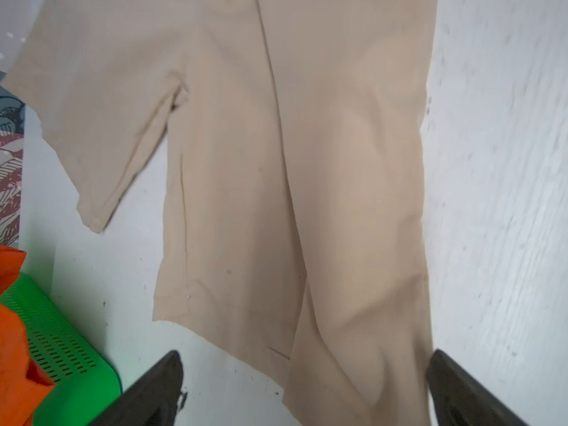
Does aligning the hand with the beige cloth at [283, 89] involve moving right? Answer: No.
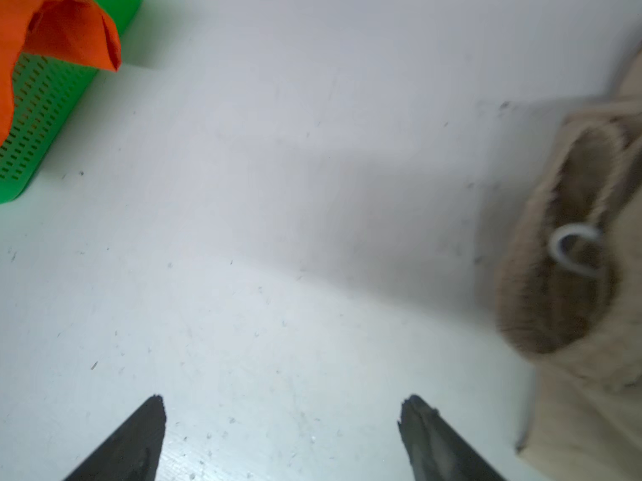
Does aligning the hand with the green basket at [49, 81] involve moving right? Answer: No.
